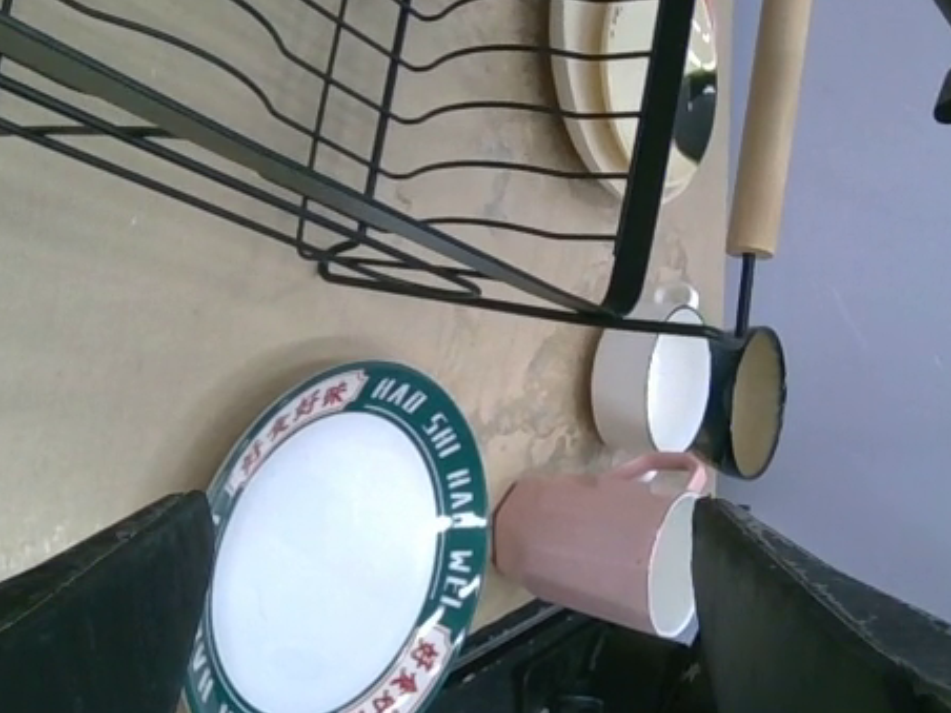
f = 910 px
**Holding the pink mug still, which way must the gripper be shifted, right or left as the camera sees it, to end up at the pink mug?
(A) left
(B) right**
(B) right

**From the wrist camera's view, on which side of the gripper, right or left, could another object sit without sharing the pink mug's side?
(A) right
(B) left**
(B) left

